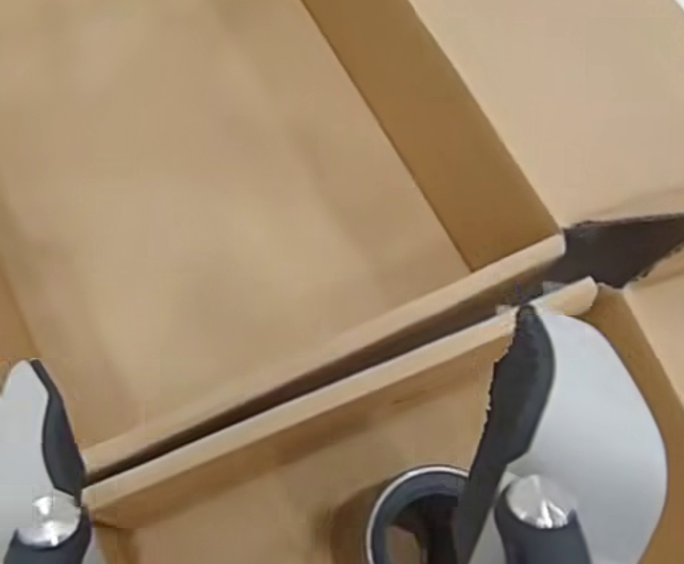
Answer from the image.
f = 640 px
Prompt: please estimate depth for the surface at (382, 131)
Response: approx. 0.343 metres

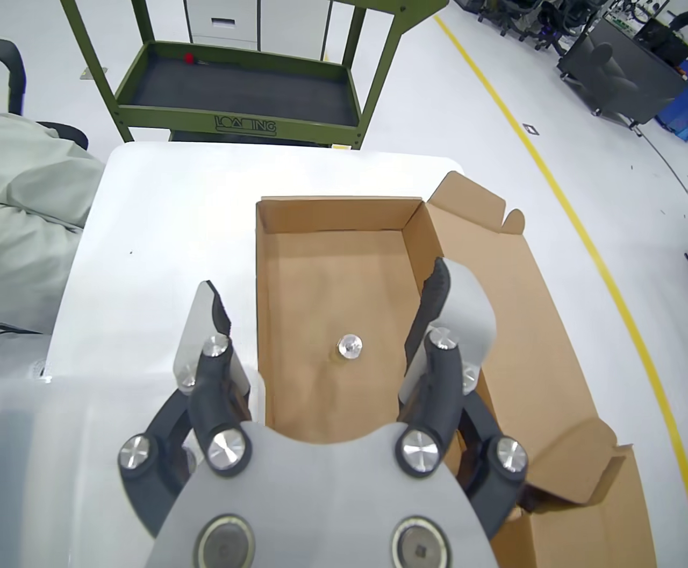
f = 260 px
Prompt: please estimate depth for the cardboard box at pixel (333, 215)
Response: approx. 0.341 metres

